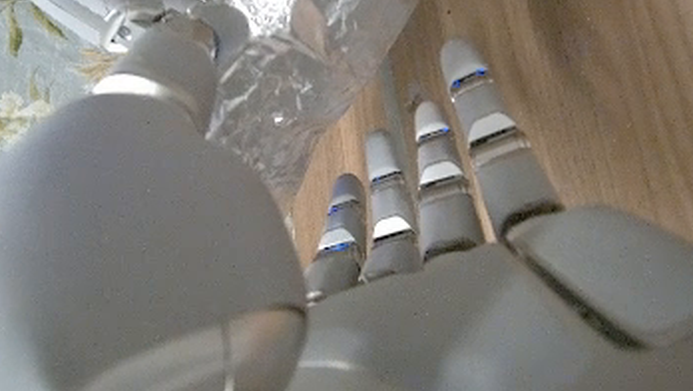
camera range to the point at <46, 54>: 481 millimetres
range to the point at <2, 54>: 461 millimetres
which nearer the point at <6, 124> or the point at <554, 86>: The point at <554, 86>
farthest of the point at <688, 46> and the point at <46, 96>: The point at <46, 96>
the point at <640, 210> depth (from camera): 205 millimetres
